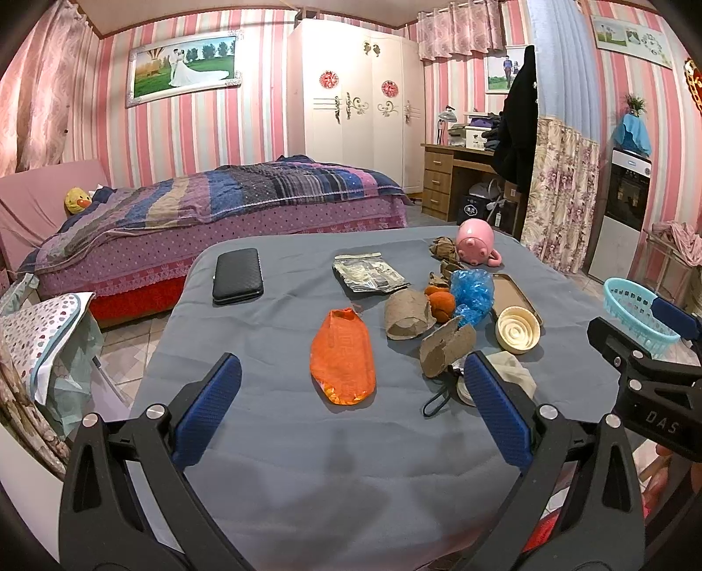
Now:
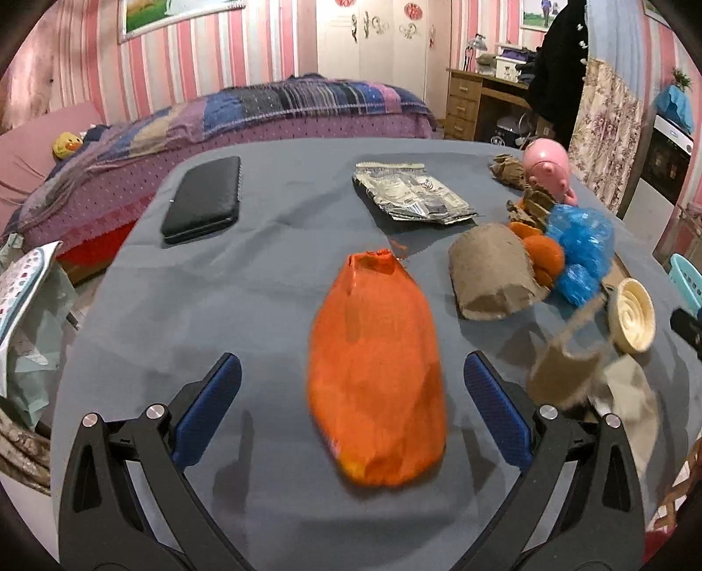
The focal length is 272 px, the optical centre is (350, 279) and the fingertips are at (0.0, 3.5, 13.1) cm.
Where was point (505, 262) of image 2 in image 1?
[409, 308]
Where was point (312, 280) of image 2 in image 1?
[311, 324]
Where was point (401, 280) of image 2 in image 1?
[356, 322]
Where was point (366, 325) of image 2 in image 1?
[337, 342]
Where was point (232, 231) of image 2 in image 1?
[261, 299]
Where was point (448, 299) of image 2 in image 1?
[382, 330]
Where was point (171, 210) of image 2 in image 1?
[216, 283]
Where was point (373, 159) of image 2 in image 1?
[346, 252]
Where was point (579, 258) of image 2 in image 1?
[465, 300]
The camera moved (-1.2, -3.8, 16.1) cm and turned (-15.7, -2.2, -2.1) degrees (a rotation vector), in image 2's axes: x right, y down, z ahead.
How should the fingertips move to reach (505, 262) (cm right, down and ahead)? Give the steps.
Match in image 1: (409, 308)
Lens distortion: too large to triangulate
Depth by eye ≈ 13.9 cm
Right of the camera ≈ 9.0 cm
Down from the camera ≈ -1.0 cm
From the fingertips = (right, down, depth) − fingertips = (9.0, -1.0, 13.9) − (0.0, 3.5, 13.1) = (9.0, -4.5, 0.8) cm
Is that point where the fingertips would close? no
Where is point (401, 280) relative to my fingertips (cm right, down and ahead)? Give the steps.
Match in image 1: (356, 322)
Lens distortion: small
With the camera's turn undone = (356, 322) rotated by (15.7, 2.2, 2.1) degrees = (366, 247)
Disparity in x = 366 − 401 = -35 px
Pixels from centre = 366 − 350 = 16 px
Depth = (focal length × move right − pixels from centre × move ahead) / disparity = (272 × (-1.2) − 16 × 16.1) / (-35) = (-326.4 − 257.6) / (-35) = -584 / (-35) = 16.7 cm
Right of the camera = (x − centre x) × depth / focal length = (401 − 350) × 16.7 / 272 = 3.1 cm
Down from the camera = (y − centre y) × depth / focal length = (280 − 279) × 16.7 / 272 = 0.1 cm
From the fingertips = (right, down, depth) − fingertips = (3.1, 0.1, 16.7) − (0.0, 3.5, 13.1) = (3.1, -3.4, 3.6) cm
Is that point where the fingertips would close? no
